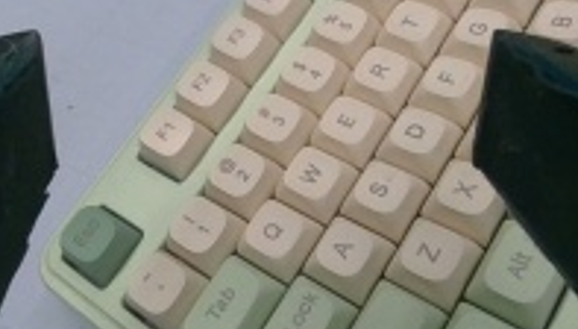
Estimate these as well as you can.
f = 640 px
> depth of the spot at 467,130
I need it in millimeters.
174
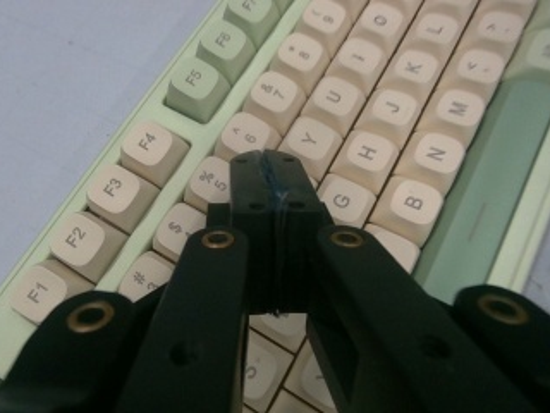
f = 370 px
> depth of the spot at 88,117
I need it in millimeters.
173
